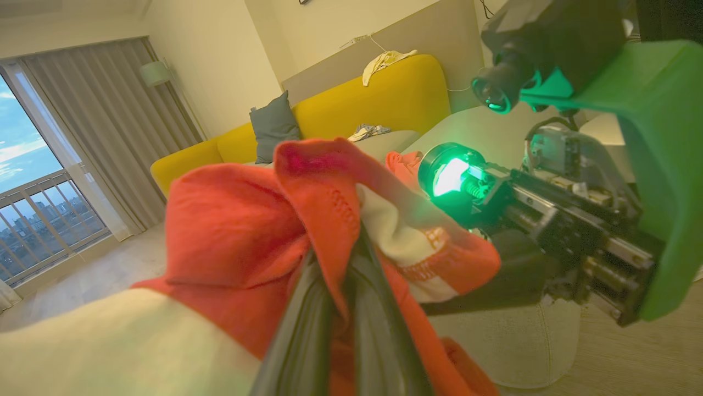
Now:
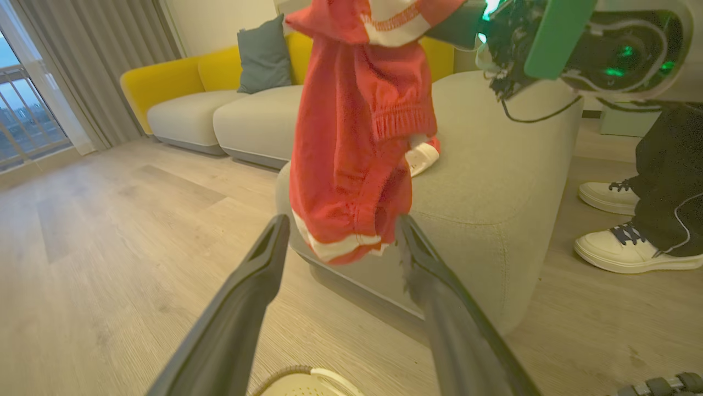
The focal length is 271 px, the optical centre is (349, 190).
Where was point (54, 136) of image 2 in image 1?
[92, 224]
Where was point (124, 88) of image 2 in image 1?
[154, 176]
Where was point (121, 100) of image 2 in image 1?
[152, 186]
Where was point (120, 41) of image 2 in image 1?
[148, 134]
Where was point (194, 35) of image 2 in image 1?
[211, 118]
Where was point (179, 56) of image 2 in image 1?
[200, 139]
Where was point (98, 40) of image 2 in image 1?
[128, 137]
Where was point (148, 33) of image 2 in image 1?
[171, 124]
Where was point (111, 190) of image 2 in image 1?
[149, 273]
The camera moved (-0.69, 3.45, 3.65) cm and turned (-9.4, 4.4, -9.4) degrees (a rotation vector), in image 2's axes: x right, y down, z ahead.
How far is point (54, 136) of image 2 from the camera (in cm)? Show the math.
In image 1: (92, 224)
Lens distortion: too large to triangulate
Depth ≈ 259.1 cm
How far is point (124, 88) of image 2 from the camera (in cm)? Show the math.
In image 1: (154, 176)
Lens distortion: too large to triangulate
Depth ≈ 235.0 cm
